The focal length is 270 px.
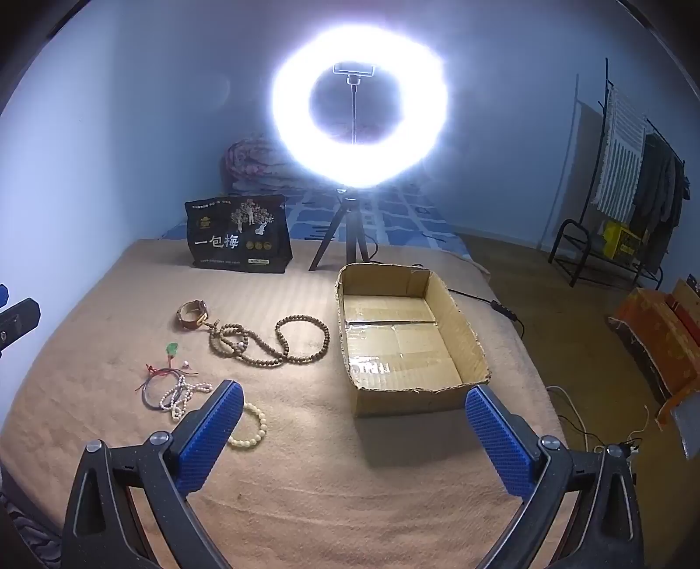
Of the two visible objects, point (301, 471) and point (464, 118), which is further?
point (464, 118)

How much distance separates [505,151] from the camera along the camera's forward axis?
1.404 m

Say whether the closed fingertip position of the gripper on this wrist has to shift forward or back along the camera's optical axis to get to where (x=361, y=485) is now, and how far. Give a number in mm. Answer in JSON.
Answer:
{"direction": "forward", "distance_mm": 105}

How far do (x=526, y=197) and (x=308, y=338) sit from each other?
1982 millimetres

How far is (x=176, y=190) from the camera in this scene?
2.533ft

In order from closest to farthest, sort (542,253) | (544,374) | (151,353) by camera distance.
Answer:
(151,353) < (544,374) < (542,253)

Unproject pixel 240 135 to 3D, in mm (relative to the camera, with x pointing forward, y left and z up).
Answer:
(978, 512, 775)

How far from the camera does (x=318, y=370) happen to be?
35.5 cm

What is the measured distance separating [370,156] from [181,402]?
0.467 metres

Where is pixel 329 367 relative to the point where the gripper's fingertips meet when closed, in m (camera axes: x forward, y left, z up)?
(0.231, 0.033, -0.050)

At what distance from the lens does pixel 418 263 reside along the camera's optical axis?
24.71 inches

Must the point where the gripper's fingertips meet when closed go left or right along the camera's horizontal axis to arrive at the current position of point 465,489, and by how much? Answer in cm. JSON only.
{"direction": "right", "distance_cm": 12.4}

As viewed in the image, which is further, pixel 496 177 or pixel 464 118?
pixel 496 177

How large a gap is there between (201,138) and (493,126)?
1706 mm

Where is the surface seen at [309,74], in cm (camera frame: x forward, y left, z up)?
(31.9, 7.0, 38.0)

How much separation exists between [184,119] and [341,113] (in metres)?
0.775

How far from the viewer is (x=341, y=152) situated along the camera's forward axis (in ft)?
1.332

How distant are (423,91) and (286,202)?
77.4 centimetres

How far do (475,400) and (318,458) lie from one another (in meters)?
0.222

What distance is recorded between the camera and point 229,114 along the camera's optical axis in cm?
97.6

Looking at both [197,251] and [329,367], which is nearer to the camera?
[329,367]

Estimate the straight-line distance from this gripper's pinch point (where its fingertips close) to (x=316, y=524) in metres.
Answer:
0.193

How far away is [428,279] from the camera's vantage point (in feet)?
1.582

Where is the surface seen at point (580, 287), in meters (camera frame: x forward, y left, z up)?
(1.357, -1.567, 0.113)

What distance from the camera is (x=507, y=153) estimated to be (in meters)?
1.412

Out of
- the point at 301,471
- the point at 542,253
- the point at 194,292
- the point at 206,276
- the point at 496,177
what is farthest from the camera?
the point at 542,253

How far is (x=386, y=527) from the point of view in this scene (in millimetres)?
196
